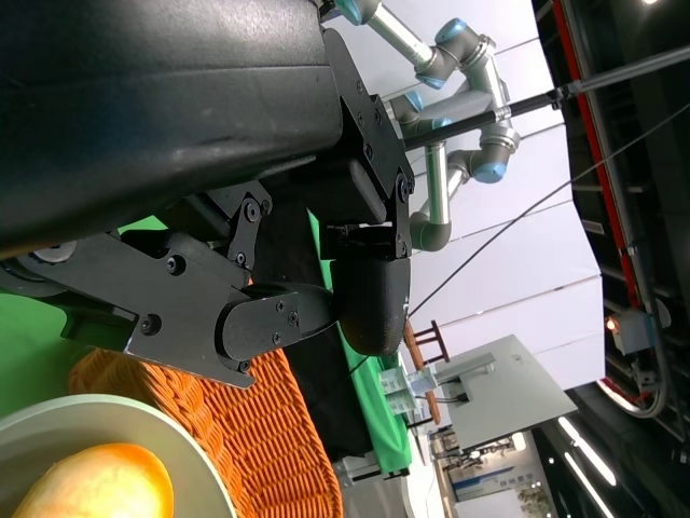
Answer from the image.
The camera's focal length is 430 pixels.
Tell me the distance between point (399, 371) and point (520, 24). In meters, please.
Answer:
1.64 metres
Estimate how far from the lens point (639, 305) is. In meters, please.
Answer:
4.00 metres
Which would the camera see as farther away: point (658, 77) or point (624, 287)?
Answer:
point (624, 287)
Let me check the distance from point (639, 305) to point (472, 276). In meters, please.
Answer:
2.87 metres
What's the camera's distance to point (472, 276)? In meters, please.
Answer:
2.12 metres
